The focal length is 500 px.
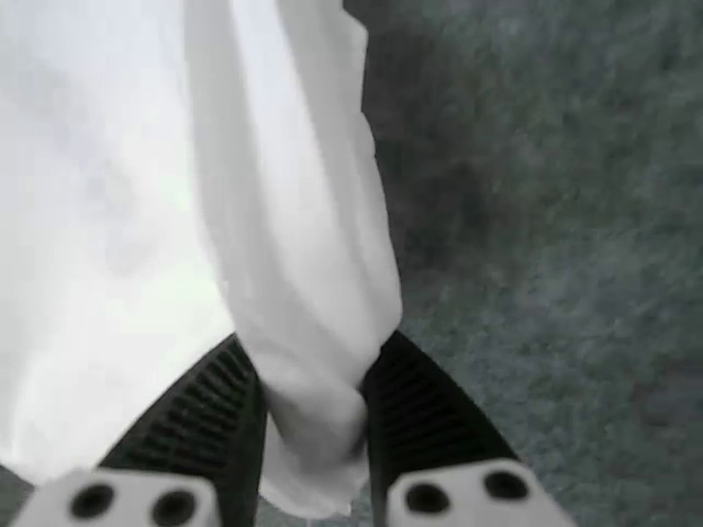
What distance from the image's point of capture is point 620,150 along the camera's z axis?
0.422 feet

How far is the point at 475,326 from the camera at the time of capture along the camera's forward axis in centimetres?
14.6

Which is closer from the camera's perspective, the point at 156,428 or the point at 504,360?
the point at 156,428

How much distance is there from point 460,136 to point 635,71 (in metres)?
0.04

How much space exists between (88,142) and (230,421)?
0.09m

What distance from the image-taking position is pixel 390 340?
11.8cm

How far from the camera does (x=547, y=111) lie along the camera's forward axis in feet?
0.42

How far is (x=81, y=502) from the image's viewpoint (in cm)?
7.2

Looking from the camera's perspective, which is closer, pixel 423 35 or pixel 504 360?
pixel 423 35

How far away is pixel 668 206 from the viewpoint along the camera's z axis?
0.432 ft

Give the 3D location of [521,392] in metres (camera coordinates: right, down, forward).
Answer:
(0.053, 0.041, 0.151)

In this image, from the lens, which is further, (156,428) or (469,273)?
(469,273)

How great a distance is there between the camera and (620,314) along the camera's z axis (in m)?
0.14

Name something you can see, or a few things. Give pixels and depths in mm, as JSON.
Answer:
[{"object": "white shirt", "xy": [133, 220], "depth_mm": 142}]

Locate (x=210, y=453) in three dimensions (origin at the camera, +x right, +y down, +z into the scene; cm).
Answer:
(-2.3, 3.3, 8.5)

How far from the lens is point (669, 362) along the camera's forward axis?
14.5 centimetres

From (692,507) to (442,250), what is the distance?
11.9 cm
